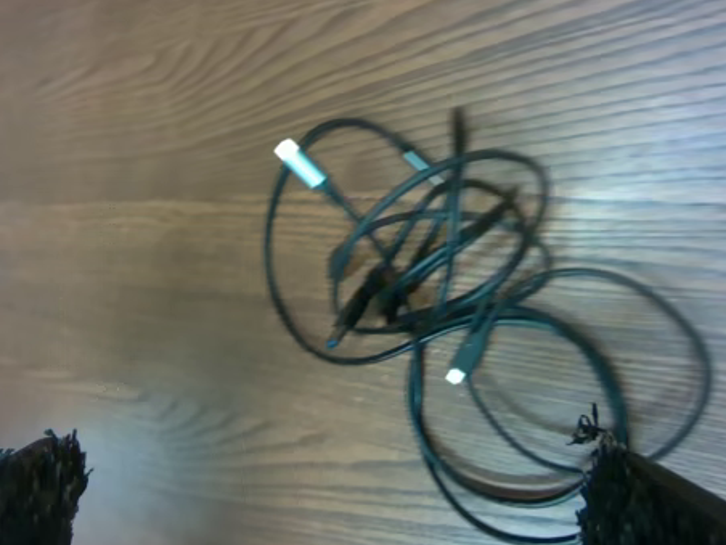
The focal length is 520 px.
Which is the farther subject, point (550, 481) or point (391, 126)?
point (391, 126)

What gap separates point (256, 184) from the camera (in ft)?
1.237

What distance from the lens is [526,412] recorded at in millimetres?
295

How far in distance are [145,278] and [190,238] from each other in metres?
0.063

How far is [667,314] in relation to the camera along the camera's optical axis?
0.263m

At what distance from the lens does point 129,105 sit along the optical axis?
438mm

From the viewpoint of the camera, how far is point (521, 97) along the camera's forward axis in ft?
0.959

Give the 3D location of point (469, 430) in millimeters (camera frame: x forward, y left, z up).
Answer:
(310, -63, -93)

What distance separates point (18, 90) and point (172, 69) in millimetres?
225

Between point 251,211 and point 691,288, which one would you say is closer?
point 691,288

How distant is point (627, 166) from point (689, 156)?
2.7 cm

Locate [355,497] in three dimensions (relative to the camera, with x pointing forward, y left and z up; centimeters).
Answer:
(34.6, 0.5, -15.0)

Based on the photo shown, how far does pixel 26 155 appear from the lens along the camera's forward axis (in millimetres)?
510

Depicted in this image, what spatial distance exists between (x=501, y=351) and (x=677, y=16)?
0.619 feet

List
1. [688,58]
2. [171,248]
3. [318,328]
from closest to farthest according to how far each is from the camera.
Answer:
[688,58]
[318,328]
[171,248]

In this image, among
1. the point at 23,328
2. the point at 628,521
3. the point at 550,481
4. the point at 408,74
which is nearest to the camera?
the point at 628,521

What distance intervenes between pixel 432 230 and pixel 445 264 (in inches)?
0.88

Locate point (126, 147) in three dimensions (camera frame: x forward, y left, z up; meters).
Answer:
(0.440, 0.205, 0.108)

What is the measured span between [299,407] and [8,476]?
0.983ft

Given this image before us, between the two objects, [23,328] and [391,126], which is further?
[23,328]

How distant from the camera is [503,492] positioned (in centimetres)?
30.2

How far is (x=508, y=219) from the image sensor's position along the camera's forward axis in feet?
0.975

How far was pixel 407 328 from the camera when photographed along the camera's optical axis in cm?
32.4
